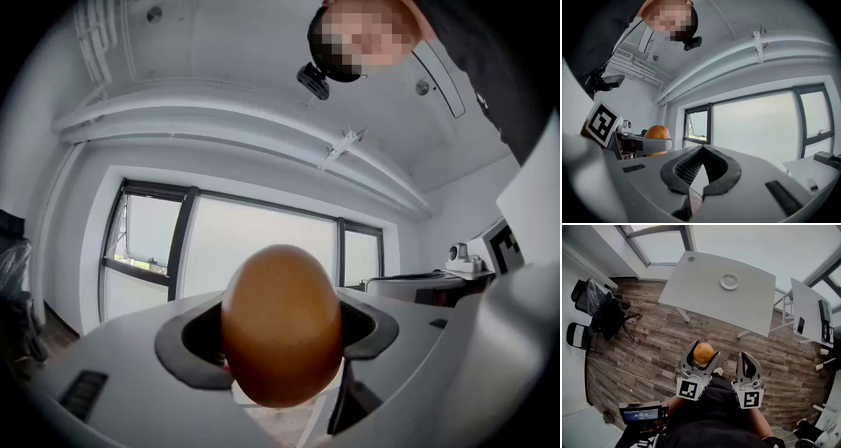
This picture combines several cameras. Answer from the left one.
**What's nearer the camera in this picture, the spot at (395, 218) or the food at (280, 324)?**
The food at (280, 324).

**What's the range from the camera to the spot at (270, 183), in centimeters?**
106.5 cm.

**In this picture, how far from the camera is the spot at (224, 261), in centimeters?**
113.1 cm.

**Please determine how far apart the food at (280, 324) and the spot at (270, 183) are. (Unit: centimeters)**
108.4 cm.

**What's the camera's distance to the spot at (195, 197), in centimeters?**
110.7 cm.

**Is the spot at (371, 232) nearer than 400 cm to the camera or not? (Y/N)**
Y.

